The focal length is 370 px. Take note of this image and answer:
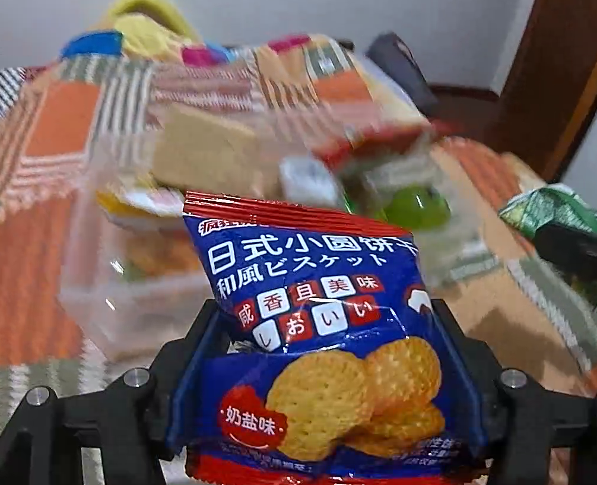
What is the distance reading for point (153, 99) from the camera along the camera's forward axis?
0.519 metres

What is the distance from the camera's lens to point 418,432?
0.246 feet

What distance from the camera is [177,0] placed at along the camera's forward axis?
47.70 inches

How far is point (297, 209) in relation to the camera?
0.122 meters

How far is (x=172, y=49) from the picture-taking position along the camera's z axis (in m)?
0.711

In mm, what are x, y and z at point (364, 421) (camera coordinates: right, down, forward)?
(14, 41, 74)

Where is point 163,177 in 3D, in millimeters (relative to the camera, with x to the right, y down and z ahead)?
(-96, -45, 243)

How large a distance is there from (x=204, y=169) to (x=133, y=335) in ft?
0.409

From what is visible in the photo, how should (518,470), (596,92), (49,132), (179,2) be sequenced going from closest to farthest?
(518,470), (49,132), (596,92), (179,2)

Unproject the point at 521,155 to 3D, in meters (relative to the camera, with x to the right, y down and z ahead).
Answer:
(1.201, -0.456, 1.666)

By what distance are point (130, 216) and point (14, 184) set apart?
1.218 feet

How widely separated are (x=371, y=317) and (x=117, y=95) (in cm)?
61.1

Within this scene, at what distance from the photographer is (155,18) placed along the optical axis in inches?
48.03

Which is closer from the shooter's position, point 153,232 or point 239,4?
point 153,232

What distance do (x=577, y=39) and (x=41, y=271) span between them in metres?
2.256

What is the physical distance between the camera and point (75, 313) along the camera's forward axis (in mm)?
168

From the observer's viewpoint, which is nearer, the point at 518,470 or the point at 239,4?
the point at 518,470

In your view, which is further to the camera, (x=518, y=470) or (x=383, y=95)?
(x=383, y=95)

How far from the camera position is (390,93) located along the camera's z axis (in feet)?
2.136

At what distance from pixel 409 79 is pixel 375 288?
1667mm

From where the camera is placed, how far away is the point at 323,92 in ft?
2.163

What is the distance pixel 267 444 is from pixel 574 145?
1.418 meters

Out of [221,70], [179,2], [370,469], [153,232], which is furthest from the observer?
[179,2]
